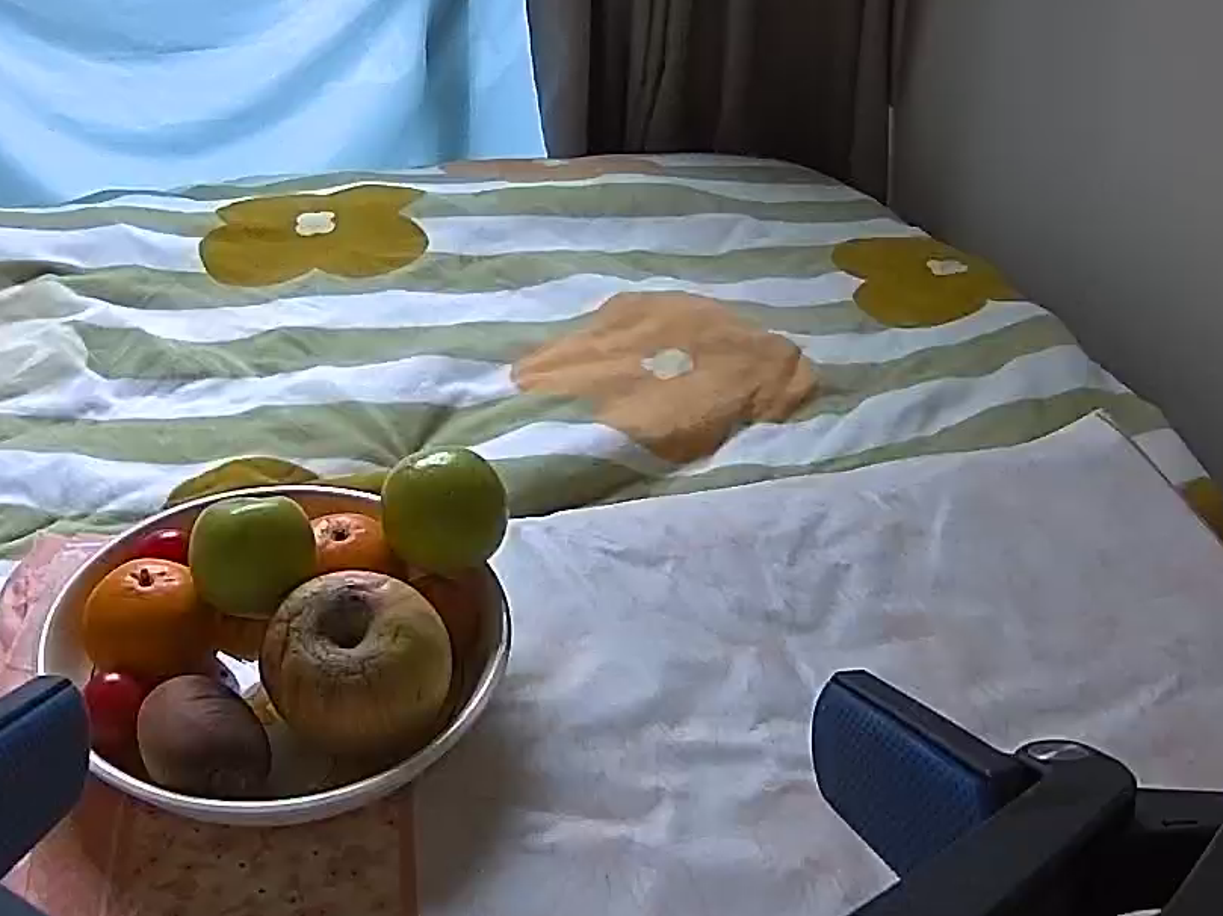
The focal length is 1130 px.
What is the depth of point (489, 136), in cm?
180.2
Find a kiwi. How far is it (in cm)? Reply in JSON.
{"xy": [198, 739], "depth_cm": 39.4}
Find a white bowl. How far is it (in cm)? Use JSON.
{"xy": [300, 807], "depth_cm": 37.9}
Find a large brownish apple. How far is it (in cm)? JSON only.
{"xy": [359, 658], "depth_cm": 40.6}
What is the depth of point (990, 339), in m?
1.045
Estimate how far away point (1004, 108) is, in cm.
132.6
